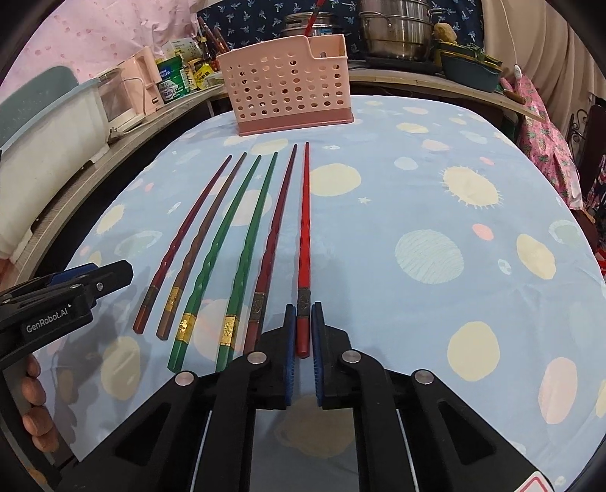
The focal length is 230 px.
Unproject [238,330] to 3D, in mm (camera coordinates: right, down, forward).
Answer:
(-39, 44, 129)

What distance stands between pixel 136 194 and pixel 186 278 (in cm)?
23.7

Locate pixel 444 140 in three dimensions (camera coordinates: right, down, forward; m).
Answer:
(0.183, -0.150, 0.242)

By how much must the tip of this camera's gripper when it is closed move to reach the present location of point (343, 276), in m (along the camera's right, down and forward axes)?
(0.023, -0.023, 0.013)

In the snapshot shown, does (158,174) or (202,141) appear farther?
(202,141)

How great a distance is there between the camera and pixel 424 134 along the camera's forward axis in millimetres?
256

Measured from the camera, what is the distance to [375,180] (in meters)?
0.199

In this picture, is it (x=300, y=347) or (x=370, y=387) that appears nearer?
(x=370, y=387)

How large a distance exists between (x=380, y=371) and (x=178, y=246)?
184 mm

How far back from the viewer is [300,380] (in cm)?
10.6

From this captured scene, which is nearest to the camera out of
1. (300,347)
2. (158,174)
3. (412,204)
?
(300,347)

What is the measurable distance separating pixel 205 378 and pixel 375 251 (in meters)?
0.123

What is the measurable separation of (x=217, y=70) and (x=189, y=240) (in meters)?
1.068

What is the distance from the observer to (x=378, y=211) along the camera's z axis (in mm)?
173

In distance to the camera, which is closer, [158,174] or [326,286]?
[326,286]

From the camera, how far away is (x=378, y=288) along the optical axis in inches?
5.23

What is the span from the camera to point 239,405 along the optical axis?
0.178 feet

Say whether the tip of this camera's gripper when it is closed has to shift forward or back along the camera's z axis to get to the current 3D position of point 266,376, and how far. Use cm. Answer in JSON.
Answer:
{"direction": "back", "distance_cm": 5.7}

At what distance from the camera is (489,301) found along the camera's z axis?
0.360 ft

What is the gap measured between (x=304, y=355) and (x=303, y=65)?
333 millimetres

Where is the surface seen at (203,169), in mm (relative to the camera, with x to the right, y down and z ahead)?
(-133, -112, 275)

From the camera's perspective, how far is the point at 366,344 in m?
0.113

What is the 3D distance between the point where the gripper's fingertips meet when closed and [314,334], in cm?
3.3

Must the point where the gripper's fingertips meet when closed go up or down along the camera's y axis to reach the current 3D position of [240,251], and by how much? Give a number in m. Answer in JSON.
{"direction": "up", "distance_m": 0.038}

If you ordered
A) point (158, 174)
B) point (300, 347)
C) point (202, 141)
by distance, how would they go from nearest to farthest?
point (300, 347), point (158, 174), point (202, 141)

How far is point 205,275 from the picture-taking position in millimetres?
157

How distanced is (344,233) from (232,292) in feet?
0.282
